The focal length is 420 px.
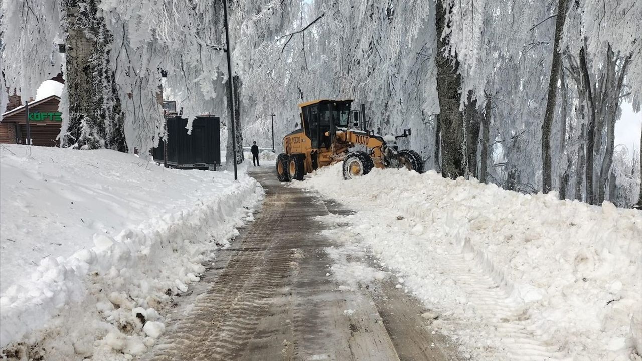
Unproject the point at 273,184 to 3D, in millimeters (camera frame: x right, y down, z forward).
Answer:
(-1990, 156, 17469)

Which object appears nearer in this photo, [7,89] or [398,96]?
[7,89]

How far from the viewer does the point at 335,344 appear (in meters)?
3.11

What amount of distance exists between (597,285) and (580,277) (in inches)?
7.1

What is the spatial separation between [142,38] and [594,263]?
294 inches

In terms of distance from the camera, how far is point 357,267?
16.3 feet

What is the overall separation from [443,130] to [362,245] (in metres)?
5.20

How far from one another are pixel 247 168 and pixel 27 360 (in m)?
22.2

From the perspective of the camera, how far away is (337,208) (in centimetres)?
983

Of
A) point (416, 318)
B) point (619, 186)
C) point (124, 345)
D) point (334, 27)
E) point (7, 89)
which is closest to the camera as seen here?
point (124, 345)

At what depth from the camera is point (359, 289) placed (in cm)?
427

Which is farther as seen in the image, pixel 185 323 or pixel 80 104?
pixel 80 104

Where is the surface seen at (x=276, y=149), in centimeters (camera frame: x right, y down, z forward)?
(-472, -324, 4422)

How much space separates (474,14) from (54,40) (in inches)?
388

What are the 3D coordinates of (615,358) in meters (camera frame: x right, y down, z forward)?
(1.90, 1.15, 2.71)

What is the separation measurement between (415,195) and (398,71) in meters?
10.4

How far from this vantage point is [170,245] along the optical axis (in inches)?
203

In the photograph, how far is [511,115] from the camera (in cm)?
1975

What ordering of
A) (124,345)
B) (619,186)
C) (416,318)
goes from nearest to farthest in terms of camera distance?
(124,345) < (416,318) < (619,186)

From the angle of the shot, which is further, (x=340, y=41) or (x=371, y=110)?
(x=371, y=110)

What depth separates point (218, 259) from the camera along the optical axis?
18.0 feet

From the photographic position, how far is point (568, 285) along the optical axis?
352 cm

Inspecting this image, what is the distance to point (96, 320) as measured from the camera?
3.11m
